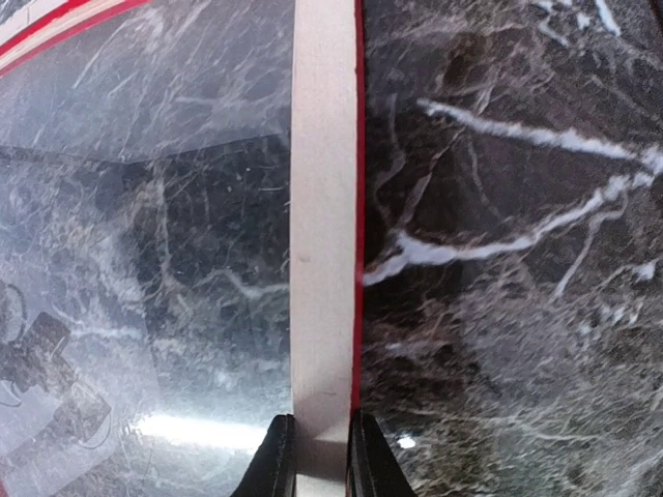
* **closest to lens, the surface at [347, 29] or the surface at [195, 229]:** the surface at [347, 29]
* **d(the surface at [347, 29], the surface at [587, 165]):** 89 millimetres
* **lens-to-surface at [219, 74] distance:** 114 millimetres
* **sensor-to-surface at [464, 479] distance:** 106 millimetres
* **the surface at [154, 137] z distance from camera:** 121 millimetres
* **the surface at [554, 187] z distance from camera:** 96 millimetres
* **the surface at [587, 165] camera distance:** 93 millimetres
